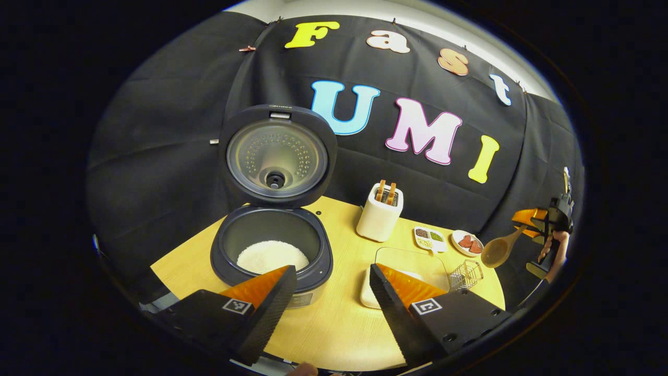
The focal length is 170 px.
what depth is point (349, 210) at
73.4 cm
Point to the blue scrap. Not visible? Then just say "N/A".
N/A
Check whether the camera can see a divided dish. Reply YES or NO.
YES
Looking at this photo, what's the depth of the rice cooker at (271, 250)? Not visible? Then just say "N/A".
35.3 cm
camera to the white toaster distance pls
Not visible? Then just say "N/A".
51.3 cm
